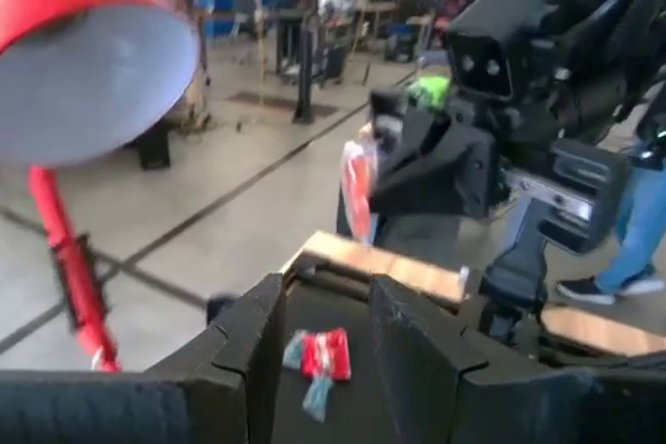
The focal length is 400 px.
How far must the jaws travel forward to reach the level of the red lamp seen at [72, 69]?
About 0.12 m.

How much should the claw move across and up or down to aim at the red lamp seen at [72, 69]?
0.12 m to the left, 0.06 m up.

